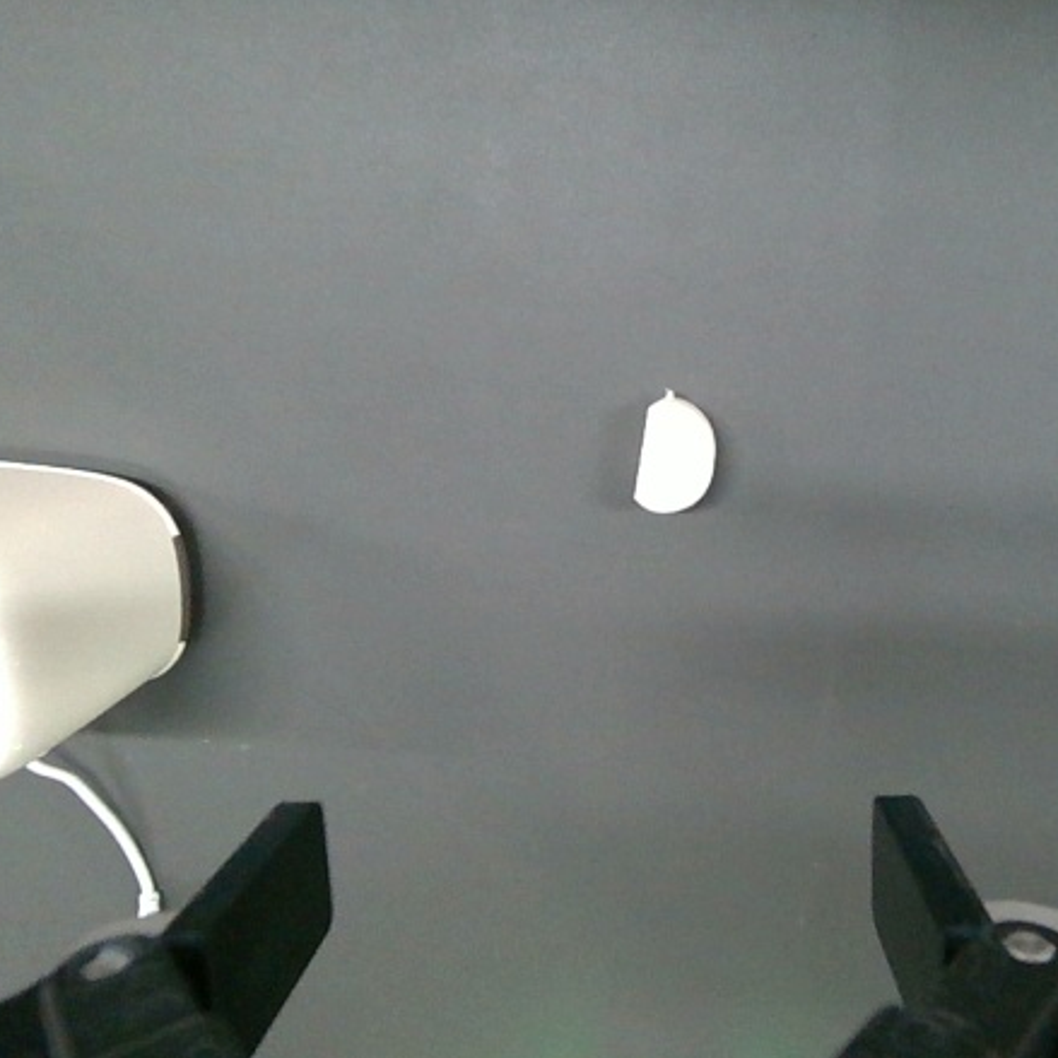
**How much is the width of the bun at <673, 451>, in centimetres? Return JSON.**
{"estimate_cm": 4.5}

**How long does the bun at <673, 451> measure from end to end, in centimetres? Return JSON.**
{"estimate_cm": 6.6}

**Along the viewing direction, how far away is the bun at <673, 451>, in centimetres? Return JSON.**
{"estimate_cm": 52.2}

